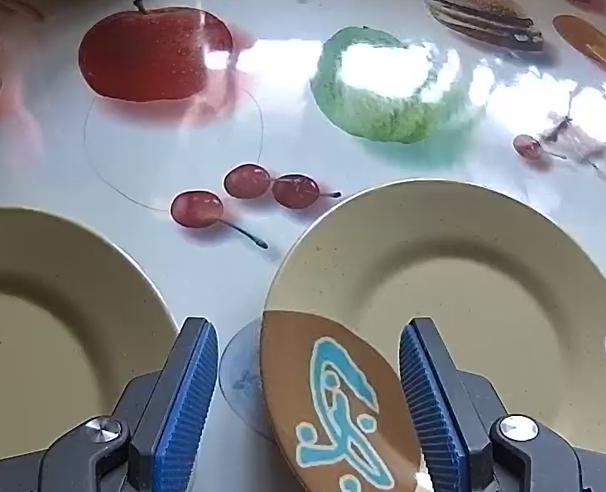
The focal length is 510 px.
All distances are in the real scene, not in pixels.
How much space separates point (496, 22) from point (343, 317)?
0.853 ft

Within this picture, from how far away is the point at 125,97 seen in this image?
0.736 feet

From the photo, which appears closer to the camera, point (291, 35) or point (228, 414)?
point (228, 414)

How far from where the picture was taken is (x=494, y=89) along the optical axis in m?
0.271

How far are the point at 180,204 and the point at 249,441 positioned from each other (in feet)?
0.317

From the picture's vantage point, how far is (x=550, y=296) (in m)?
0.190

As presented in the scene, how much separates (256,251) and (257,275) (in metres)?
0.011

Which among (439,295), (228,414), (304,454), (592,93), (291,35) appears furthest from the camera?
(592,93)

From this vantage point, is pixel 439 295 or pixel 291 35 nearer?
pixel 439 295

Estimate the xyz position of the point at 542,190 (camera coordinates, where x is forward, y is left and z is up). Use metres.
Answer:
(0.237, -0.122, 0.026)

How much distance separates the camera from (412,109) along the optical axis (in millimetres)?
250

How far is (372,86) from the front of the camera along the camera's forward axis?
0.831 ft

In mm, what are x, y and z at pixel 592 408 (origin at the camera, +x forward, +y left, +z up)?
(165, -110, -64)

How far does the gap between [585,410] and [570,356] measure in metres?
0.023

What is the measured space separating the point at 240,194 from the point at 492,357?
0.119 m

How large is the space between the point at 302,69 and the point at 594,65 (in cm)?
22.8

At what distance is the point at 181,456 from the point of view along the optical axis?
81 mm

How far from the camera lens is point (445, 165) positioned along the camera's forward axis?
23.3 centimetres

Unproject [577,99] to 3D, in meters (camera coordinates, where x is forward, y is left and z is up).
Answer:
(0.284, -0.178, 0.091)

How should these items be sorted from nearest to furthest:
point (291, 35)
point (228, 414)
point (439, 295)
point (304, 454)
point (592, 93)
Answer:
point (304, 454) < point (228, 414) < point (439, 295) < point (291, 35) < point (592, 93)

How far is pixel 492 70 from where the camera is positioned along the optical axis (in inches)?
11.06

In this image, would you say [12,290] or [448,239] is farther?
[448,239]

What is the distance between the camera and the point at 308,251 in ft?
0.580
